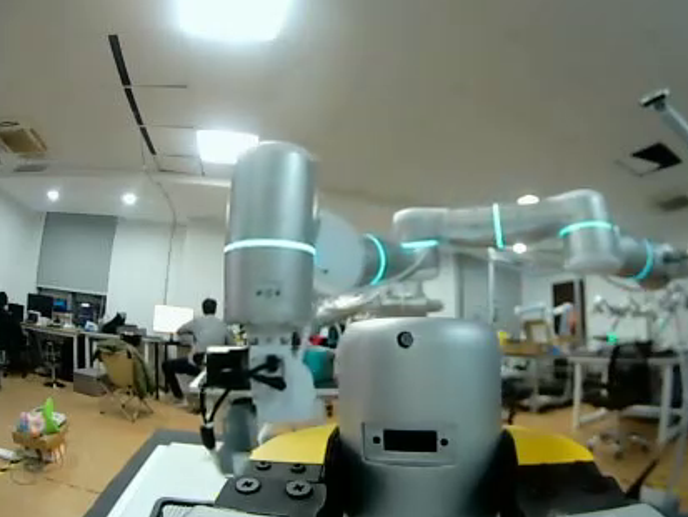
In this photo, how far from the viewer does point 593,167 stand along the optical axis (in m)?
2.731

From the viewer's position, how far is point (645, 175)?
2582mm

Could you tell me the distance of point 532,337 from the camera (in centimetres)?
392.7

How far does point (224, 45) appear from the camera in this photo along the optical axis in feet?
6.186

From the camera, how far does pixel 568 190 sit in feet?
10.927

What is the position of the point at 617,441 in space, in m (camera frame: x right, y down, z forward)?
(2.015, 1.426, 1.833)

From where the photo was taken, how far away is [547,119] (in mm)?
2253

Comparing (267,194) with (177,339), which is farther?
(177,339)

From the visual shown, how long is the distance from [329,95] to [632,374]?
3.133 meters

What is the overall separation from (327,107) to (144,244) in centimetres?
360.2

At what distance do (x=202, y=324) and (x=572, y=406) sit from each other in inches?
178.29

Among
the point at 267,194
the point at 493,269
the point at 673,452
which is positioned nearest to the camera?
the point at 267,194

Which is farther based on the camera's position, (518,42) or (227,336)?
(227,336)

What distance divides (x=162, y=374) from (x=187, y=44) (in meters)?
3.772

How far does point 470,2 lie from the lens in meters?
1.416

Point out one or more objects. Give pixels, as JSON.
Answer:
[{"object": "probe", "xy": [417, 449]}]

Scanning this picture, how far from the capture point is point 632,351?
6.439 ft

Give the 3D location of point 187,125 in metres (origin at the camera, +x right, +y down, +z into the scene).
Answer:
(-1.462, -1.168, 2.808)
